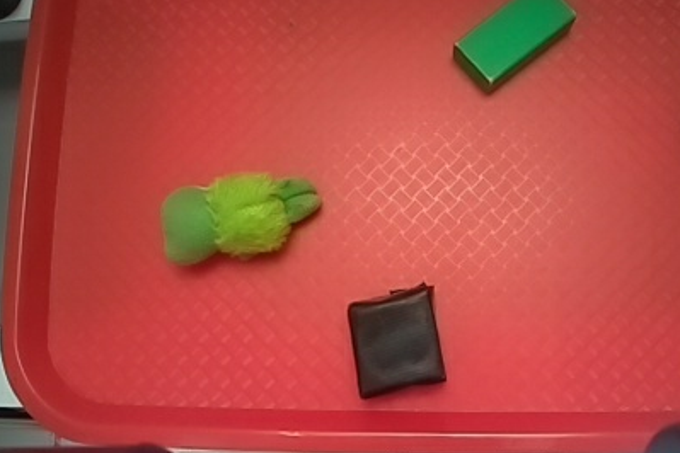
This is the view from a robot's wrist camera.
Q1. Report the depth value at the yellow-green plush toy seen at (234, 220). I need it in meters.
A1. 0.284 m

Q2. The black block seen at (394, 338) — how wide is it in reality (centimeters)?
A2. 4.2 cm

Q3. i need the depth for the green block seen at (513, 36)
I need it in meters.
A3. 0.300 m

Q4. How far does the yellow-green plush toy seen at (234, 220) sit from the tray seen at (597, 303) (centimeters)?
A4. 19.3 cm

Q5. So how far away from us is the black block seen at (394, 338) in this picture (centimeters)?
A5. 27.8 cm

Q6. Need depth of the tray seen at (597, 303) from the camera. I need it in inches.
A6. 11.6 in

